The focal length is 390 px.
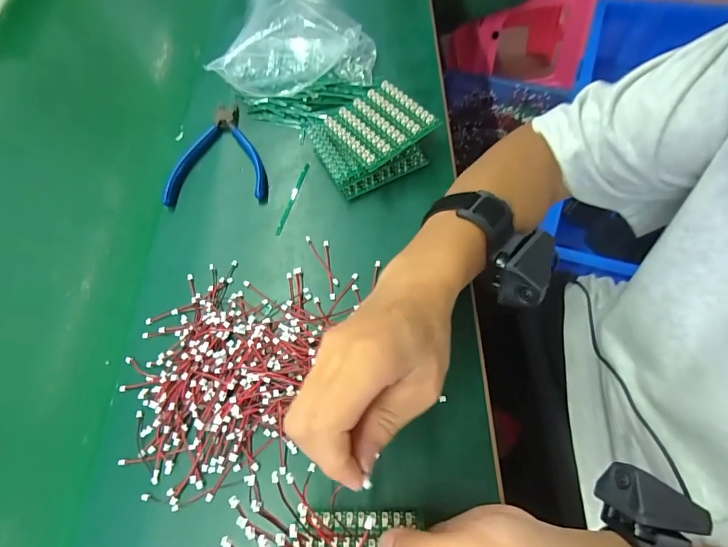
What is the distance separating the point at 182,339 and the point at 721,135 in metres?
0.414

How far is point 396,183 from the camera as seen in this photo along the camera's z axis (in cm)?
38.5

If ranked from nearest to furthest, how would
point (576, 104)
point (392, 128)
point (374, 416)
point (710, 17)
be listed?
point (374, 416), point (576, 104), point (392, 128), point (710, 17)

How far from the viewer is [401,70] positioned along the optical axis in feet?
1.530

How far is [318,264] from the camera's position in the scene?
1.153 ft

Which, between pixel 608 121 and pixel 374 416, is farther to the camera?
pixel 608 121

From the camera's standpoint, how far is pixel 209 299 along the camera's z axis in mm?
343

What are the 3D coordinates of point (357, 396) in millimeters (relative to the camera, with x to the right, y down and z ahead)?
(-3, 56, 178)

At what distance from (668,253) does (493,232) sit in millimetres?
148

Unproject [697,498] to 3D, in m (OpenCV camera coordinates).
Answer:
(0.287, 0.193, 0.336)

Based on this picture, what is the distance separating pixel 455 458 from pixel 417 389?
0.352 feet

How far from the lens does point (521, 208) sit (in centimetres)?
34.7

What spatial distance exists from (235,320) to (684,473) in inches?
16.35

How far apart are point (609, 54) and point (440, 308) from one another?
0.989m

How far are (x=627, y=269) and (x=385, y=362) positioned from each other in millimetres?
536

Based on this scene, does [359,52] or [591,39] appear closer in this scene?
[359,52]

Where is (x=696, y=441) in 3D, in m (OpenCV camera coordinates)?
(0.276, 0.140, 0.325)

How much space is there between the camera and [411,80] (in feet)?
1.476

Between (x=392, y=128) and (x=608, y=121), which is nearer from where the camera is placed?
(x=608, y=121)

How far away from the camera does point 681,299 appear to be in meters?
0.307

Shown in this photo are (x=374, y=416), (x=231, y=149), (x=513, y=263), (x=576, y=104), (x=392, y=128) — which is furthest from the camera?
(x=231, y=149)

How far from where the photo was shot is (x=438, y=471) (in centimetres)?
27.5

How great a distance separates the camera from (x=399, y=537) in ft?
0.711
